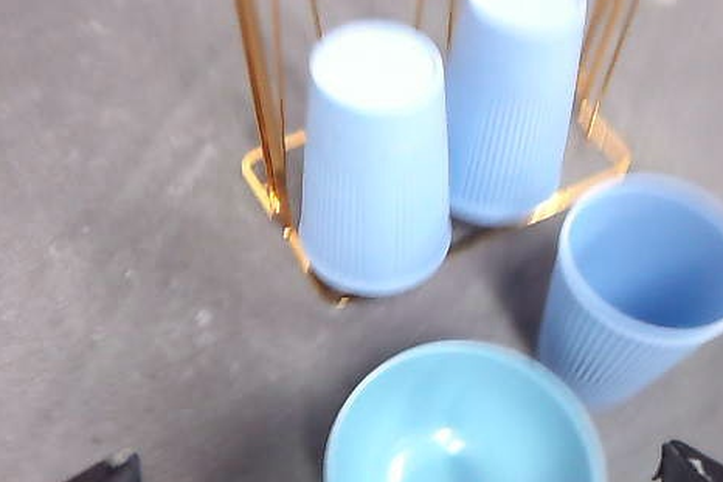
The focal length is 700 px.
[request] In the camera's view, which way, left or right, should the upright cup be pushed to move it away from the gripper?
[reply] Right
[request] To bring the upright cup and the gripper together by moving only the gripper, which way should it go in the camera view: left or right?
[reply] Right
